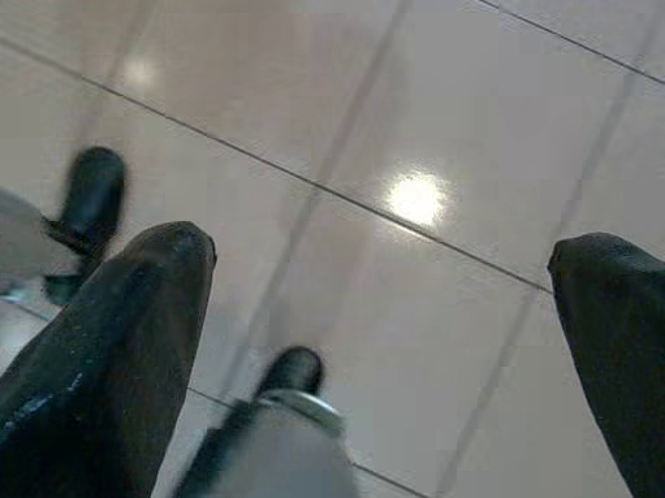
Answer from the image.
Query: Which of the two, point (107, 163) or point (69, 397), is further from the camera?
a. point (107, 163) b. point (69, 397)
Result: a.
